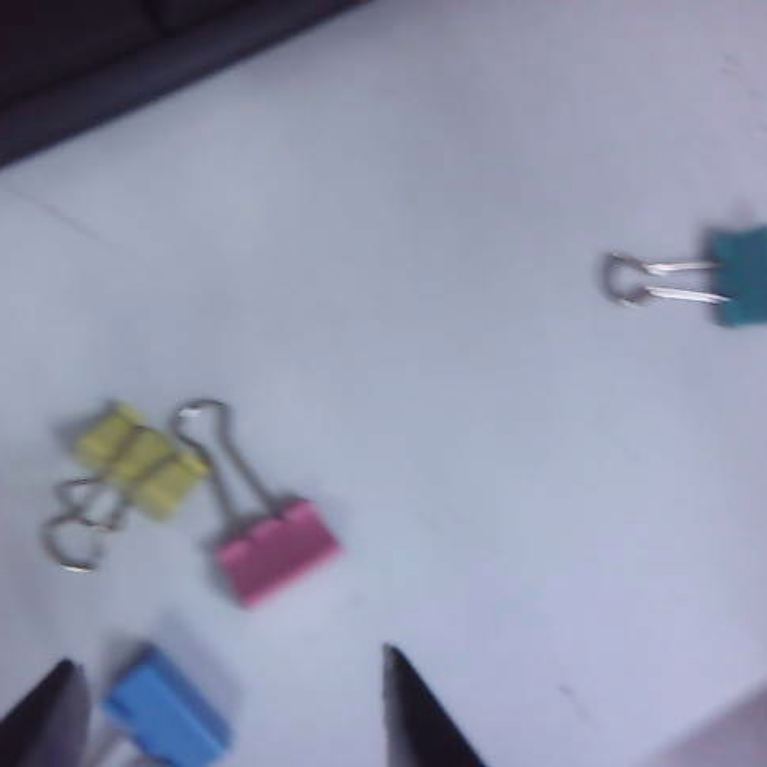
Turn the image a quarter turn counterclockwise. Which of the yellow clip near (x=115, y=456) or the blue binder clip near (x=747, y=296) would then be further left?
the blue binder clip
In an unmirrored copy of the camera image, which side of the pink binder clip near (x=264, y=555) would the blue binder clip near (x=747, y=296) appear on: right or left?
right
Dragging a cursor across the photo from the right edge to the left edge, which would it pass first, the pink binder clip near (x=264, y=555) or the yellow clip near (x=115, y=456)?
the pink binder clip
